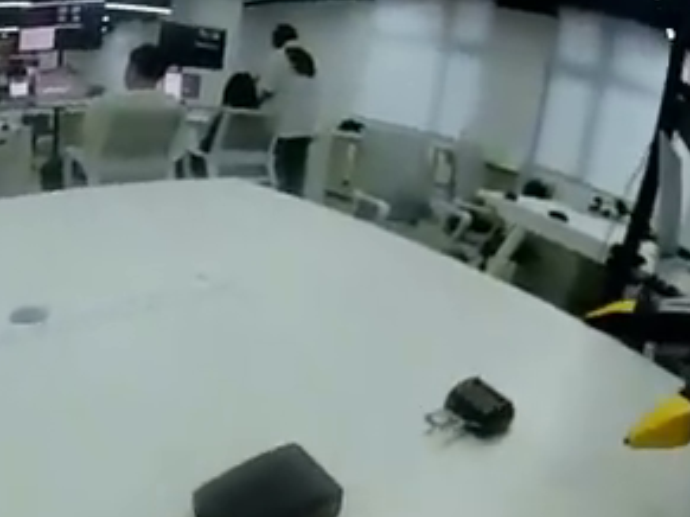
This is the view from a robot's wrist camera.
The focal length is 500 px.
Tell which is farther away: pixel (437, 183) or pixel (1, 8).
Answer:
Pixel (1, 8).
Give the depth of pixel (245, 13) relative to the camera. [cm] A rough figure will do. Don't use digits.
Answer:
Seven hundred four centimetres.
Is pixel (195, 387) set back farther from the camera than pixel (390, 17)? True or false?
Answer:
False.
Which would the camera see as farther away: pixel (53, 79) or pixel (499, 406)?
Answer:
Pixel (53, 79).
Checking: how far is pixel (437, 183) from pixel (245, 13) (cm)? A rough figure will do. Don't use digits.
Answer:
Five hundred twenty-three centimetres.
